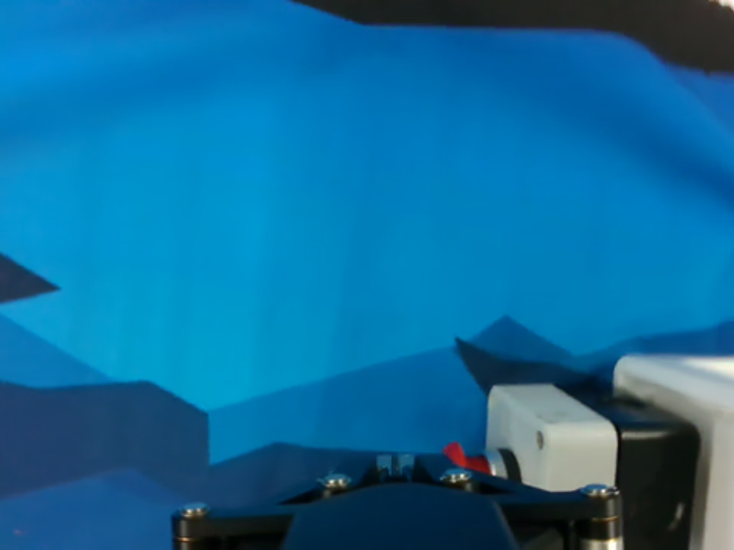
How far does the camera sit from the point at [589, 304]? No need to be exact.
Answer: 35 centimeters
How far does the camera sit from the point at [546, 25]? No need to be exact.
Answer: 34 centimeters
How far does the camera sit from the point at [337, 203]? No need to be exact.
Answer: 33 centimeters
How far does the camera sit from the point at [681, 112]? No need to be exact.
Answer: 35 centimeters
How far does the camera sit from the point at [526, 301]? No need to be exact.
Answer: 34 centimeters
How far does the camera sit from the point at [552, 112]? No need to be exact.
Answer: 34 centimeters
